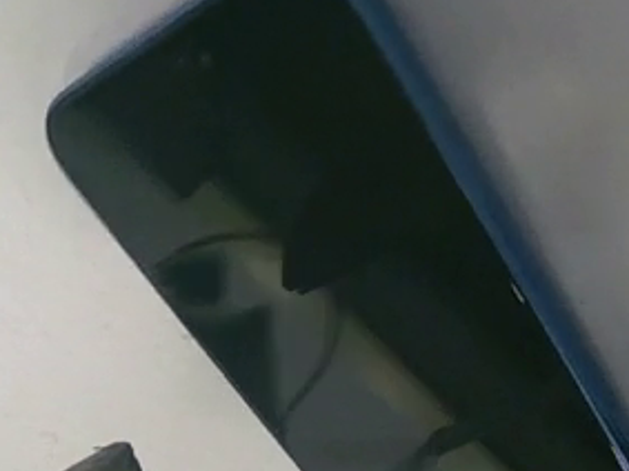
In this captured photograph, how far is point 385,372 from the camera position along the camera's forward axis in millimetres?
158

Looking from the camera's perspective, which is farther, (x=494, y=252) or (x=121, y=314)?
(x=121, y=314)

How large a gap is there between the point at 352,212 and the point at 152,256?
4.5 cm

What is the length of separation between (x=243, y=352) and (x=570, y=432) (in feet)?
0.213

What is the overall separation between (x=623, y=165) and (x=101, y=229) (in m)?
0.104

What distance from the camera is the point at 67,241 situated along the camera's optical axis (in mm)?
186

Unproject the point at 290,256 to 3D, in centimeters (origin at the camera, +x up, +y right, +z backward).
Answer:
(-0.4, -0.4, -15.4)

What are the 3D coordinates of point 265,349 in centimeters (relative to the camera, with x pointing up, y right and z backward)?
(-2.2, -0.9, -16.9)

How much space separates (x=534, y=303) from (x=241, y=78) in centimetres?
5.8

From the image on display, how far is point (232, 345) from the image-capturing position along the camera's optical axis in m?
0.172

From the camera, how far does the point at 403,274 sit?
145mm

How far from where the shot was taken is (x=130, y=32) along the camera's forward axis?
151mm

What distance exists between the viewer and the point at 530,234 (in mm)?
135

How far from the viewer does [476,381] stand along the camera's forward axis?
151 mm

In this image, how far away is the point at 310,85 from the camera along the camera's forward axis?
134mm

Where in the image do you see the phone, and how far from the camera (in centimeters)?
(361,316), 15.4 centimeters

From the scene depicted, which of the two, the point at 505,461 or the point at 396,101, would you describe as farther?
the point at 505,461

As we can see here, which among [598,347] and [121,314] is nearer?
[598,347]
